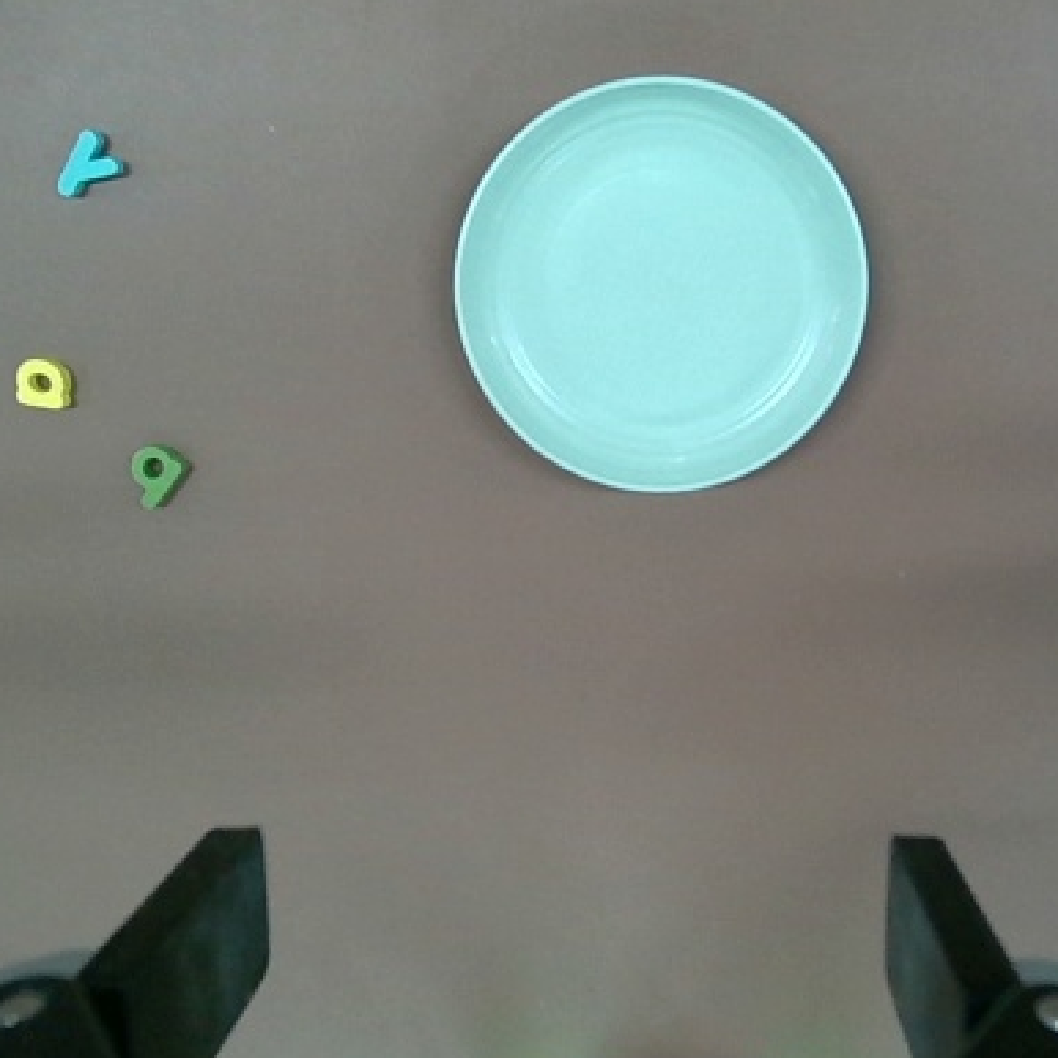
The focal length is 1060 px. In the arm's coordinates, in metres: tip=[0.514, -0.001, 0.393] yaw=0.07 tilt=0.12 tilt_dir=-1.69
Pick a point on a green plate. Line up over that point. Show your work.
Green plate: at (661, 280)
Spot straight below the gripper: (643, 412)
Error right in the image ≈ 0.010 m
Error up in the image ≈ 0.066 m
Image right, in the arm's axes = (cos(yaw), sin(yaw)) = (cos(0.07), sin(0.07)) = (0.998, 0.070)
Image up, in the arm's axes = (-sin(yaw), cos(yaw)) = (-0.070, 0.998)
Move = error right * image right + error up * image up = 0.010 * (0.998, 0.070) + 0.066 * (-0.070, 0.998) = (0.005, 0.067) m
Goal = tip + move = (0.514, -0.001) + (0.005, 0.067) = (0.519, 0.066) m
Distance to move = sqrt(0.005^2 + 0.067^2) = 0.067 m
Lined up already (within 0.02 m)? 0.067 >= 0.02, so no
